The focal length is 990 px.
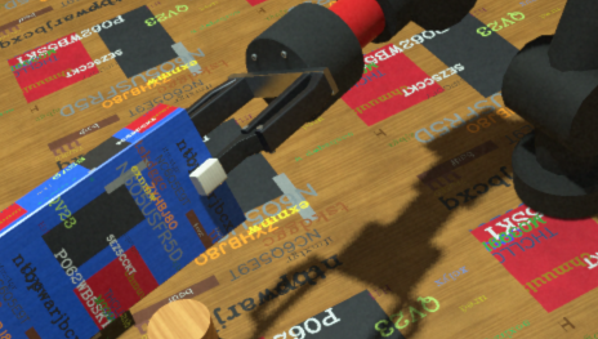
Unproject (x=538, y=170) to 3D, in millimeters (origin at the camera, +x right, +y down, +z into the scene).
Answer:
(212, 1, 879)

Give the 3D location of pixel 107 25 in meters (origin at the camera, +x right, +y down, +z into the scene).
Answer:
(-0.249, -0.188, 1.279)

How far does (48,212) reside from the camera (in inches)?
23.18

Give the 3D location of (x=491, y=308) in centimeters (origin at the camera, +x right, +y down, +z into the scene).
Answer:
(15.9, 11.5, 81.9)

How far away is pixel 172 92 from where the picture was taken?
3.735 ft

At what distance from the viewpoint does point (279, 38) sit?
0.700m

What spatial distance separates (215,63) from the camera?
45.85 inches

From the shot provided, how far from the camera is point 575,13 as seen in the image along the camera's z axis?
798mm

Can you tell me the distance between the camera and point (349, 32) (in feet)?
2.353

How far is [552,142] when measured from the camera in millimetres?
850

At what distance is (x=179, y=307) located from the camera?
460mm

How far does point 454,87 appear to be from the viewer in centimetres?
104.7

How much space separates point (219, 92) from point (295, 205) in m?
0.244

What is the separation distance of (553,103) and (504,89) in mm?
58
